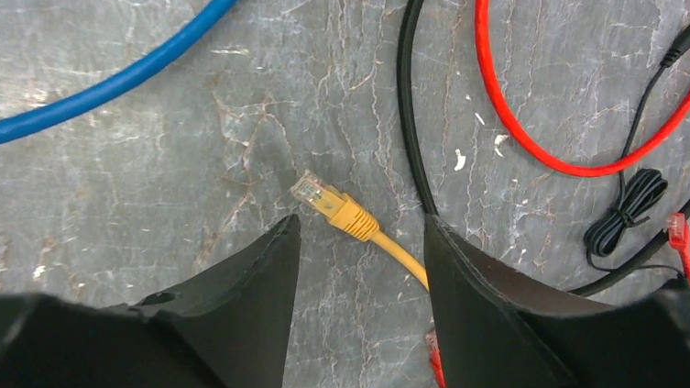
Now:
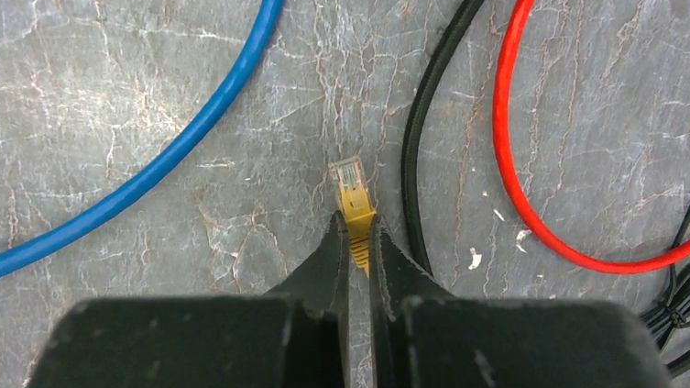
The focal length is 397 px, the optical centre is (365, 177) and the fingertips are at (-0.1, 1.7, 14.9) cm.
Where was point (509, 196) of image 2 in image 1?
[490, 100]
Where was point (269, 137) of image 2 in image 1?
[280, 27]
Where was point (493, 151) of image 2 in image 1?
[475, 56]
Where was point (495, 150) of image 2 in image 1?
[477, 55]
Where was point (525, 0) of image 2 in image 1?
out of view
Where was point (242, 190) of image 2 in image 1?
[254, 78]
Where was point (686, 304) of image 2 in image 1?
[633, 207]
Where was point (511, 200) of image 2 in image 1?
[493, 104]
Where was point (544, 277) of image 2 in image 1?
[518, 181]
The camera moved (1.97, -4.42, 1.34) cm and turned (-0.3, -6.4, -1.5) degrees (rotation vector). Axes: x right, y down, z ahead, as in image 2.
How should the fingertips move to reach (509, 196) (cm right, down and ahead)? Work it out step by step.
Same point in image 1: (490, 100)
Lens distortion: small
Corrected for the turn = (490, 100) rotated by (0.3, 6.4, 1.5) degrees = (543, 98)
Disparity in y = 98 - 196 = -98 px
Pixels from centre = 98 - 177 = -79 px
Depth = (focal length * move down - pixels from centre * move ahead) / disparity = (397 * (-4.42) - (-79) * 1.34) / (-98) = (-1754.74 - (-105.86)) / (-98) = -1648.88 / (-98) = 16.8 cm
Right of the camera = (x - centre x) * depth / focal length = (509 - 365) * 16.8 / 397 = 6.1 cm
Down from the camera = (y - centre y) * depth / focal length = (196 - 177) * 16.8 / 397 = 0.8 cm
Offset = (right, down, depth) - fingertips = (6.1, 0.8, 16.8) - (-0.1, 1.7, 14.9) = (6.2, -0.9, 1.9) cm
Between the fingers? no
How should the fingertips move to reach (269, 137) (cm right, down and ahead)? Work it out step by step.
Same point in image 1: (280, 27)
Lens distortion: small
Corrected for the turn = (280, 27) rotated by (0.3, 6.4, 1.5) degrees = (329, 26)
Disparity in y = 26 - 137 = -111 px
Pixels from centre = 26 - 177 = -151 px
Depth = (focal length * move down - pixels from centre * move ahead) / disparity = (397 * (-4.42) - (-151) * 1.34) / (-111) = (-1754.74 - (-202.34)) / (-111) = -1552.4 / (-111) = 14.0 cm
Right of the camera = (x - centre x) * depth / focal length = (269 - 365) * 14.0 / 397 = -3.4 cm
Down from the camera = (y - centre y) * depth / focal length = (137 - 177) * 14.0 / 397 = -1.4 cm
Offset = (right, down, depth) - fingertips = (-3.4, -1.4, 14.0) - (-0.1, 1.7, 14.9) = (-3.3, -3.1, -0.9) cm
Between the fingers? no
